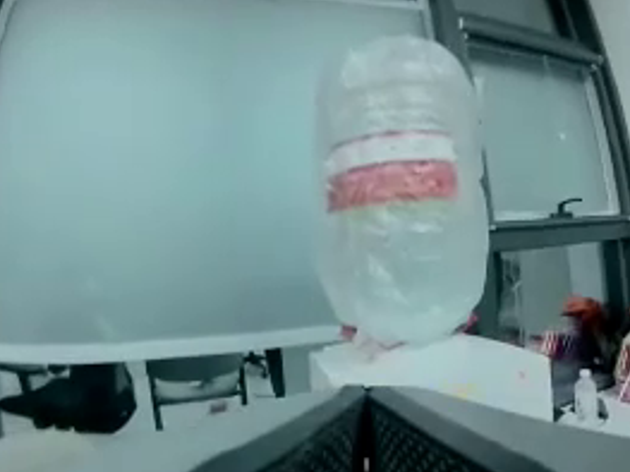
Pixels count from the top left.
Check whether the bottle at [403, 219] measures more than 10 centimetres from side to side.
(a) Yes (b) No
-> a
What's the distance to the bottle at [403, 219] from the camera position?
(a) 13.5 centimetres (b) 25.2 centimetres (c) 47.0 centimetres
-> c
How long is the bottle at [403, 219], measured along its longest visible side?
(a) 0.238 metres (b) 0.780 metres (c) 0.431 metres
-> c
